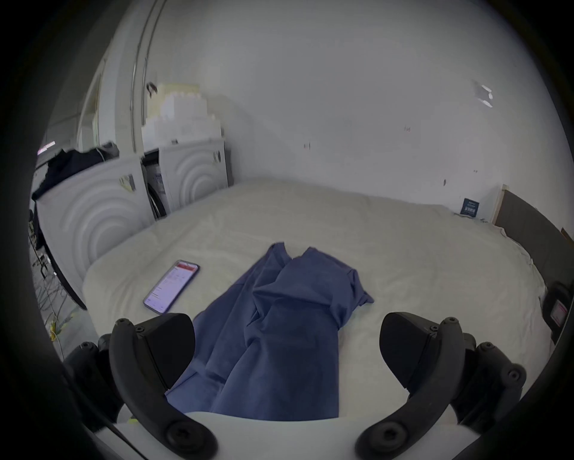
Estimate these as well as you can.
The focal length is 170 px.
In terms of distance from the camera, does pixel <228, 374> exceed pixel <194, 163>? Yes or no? No
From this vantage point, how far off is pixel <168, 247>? 17.8 inches
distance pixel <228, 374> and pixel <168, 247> 17.2 inches
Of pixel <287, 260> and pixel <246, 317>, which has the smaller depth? Pixel <246, 317>
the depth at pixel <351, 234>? 20.9 inches
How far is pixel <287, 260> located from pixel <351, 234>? 10.1 inches
